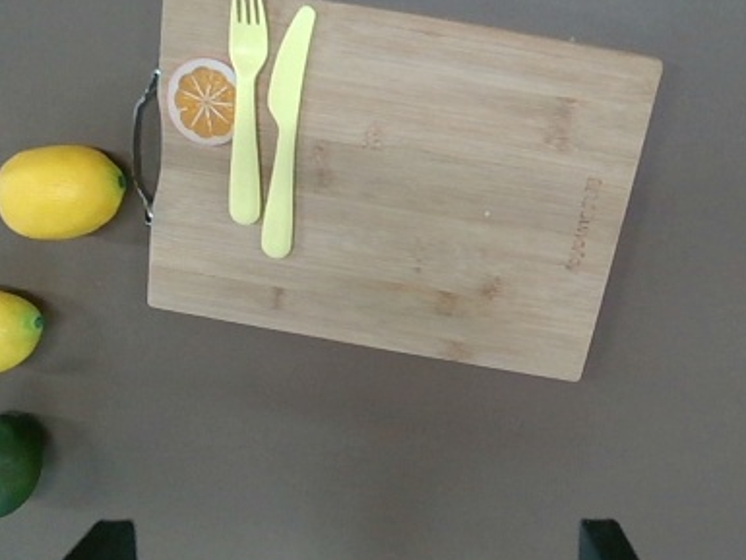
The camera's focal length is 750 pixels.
Q1. 3in of clearance, enough for the orange at (200, 84)?
A1. Yep.

Q2. How far does the orange at (200, 84) lie from the point of view of this shot? Answer in a sentence.
A2. From where the picture was taken, the orange at (200, 84) is about 19.7in away.

Q3. what is distance of the wooden cutting board at (467, 155) to the camera
Answer in a sentence.
A3. The picture puts the wooden cutting board at (467, 155) at a depth of 20.1in.

